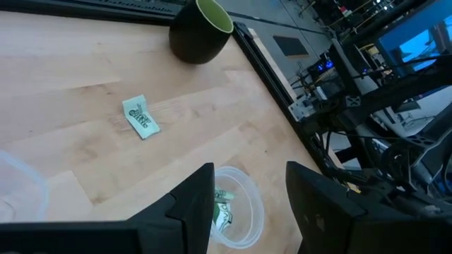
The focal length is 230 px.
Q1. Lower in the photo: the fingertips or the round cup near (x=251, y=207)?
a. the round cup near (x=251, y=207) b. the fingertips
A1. a

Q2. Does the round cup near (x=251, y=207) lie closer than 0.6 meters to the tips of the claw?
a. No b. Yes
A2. b

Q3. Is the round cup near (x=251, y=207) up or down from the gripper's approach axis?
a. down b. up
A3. a

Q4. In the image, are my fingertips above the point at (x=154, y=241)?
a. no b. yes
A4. b

